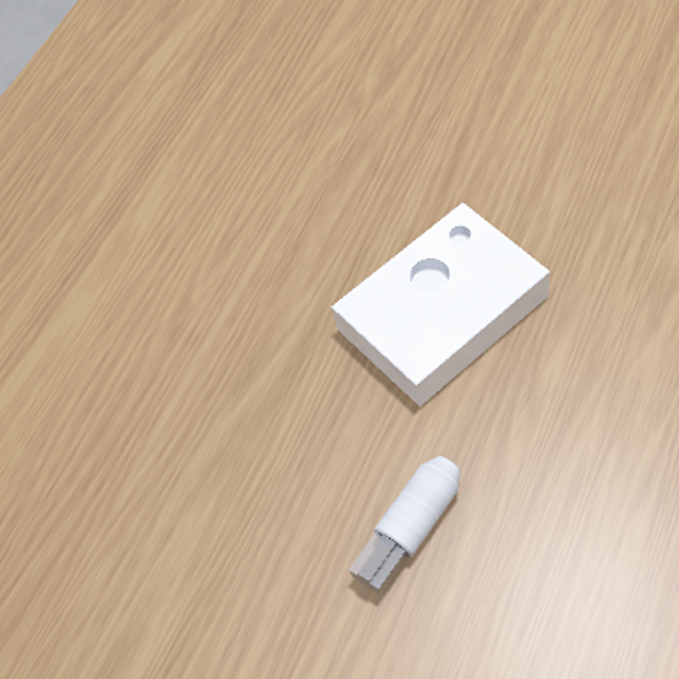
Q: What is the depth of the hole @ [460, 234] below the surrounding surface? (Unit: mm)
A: 5
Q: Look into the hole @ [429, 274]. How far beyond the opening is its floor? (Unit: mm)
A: 6
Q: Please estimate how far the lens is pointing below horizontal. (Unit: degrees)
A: 58
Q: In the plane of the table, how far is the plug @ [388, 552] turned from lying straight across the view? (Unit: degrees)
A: 53
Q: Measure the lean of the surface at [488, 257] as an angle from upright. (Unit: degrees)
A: 90
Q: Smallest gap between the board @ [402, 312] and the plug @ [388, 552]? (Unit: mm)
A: 23
